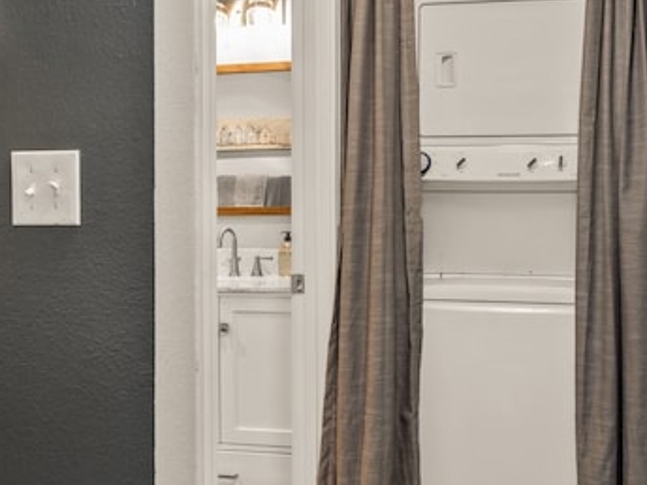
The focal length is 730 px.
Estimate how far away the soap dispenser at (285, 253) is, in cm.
308.0
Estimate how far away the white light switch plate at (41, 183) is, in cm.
123.4
